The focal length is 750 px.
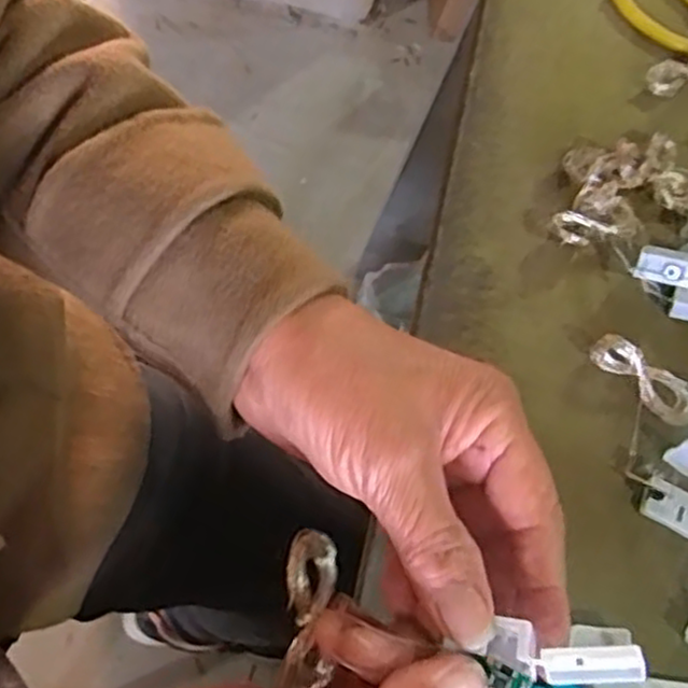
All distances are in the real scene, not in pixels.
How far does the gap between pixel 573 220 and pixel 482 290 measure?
0.192 ft

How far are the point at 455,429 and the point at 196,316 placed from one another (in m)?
0.095

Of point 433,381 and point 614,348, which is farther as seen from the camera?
point 614,348

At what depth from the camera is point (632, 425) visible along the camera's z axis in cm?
37.4

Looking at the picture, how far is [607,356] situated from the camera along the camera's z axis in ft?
1.241

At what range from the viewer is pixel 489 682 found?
22.2 centimetres

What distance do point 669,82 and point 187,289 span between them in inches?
13.00

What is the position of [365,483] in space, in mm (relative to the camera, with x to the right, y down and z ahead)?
(6, 43, 231)

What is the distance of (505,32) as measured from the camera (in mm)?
455

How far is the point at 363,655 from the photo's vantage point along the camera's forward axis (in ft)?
0.740

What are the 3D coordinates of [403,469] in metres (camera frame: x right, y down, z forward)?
(0.017, 0.038, 0.228)

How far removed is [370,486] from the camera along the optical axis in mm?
231

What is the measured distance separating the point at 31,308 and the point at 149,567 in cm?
19.1

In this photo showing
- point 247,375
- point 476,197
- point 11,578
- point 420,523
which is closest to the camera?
point 420,523

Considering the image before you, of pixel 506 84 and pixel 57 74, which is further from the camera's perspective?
pixel 506 84

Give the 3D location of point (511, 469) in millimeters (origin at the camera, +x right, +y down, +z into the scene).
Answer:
(52, 39, 242)

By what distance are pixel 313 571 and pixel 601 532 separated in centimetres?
16.5

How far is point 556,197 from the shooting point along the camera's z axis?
41.3cm

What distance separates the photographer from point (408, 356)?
24.7 cm

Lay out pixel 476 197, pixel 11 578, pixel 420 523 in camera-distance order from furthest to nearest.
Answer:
pixel 476 197 > pixel 11 578 > pixel 420 523

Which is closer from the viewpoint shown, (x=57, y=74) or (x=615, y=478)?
(x=57, y=74)

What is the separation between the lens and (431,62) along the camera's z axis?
1353mm

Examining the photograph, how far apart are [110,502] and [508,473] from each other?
0.259 m
